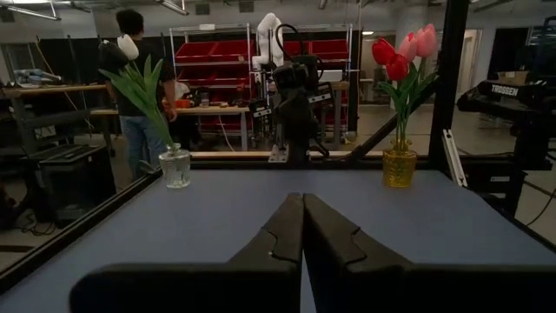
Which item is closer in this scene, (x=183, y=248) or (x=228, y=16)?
(x=183, y=248)

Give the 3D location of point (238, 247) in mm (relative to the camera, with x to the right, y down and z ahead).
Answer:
(-63, 134, 428)

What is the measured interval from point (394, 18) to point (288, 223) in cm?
585.0

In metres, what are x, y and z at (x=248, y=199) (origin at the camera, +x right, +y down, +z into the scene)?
(-0.066, 0.084, 0.588)

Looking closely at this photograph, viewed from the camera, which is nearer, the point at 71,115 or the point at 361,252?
the point at 361,252

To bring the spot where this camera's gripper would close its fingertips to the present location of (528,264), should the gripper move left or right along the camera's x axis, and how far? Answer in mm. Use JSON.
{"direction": "right", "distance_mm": 322}

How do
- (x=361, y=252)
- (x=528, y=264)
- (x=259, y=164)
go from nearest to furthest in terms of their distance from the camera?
(x=361, y=252) → (x=528, y=264) → (x=259, y=164)

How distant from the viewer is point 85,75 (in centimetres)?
413.8

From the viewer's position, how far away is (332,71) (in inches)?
102.46

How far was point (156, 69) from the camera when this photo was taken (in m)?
0.576

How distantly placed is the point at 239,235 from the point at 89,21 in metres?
5.791

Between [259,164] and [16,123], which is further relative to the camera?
[16,123]

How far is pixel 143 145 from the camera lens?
7.936 feet

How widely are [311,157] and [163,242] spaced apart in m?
0.463

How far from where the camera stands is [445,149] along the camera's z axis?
2.269 feet

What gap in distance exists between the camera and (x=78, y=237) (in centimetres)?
46.5

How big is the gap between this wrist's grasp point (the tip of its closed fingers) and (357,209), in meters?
0.452

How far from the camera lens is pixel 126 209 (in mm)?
564

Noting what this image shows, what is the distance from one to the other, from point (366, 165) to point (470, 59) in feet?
17.989

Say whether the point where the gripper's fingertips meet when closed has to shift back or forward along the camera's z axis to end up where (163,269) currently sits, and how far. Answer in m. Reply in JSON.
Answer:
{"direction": "back", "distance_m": 0.072}

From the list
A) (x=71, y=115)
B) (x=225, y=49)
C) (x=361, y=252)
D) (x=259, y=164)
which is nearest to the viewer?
(x=361, y=252)

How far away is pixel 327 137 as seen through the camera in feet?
11.606

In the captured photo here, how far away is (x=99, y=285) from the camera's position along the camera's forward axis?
3.5 centimetres

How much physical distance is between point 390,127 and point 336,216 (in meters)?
0.682

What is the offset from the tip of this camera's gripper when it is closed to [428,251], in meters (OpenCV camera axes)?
(0.206, 0.115, 0.295)

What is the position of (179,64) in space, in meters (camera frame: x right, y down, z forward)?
(-1.445, -1.355, 4.031)

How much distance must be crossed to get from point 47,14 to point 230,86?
11.349 ft
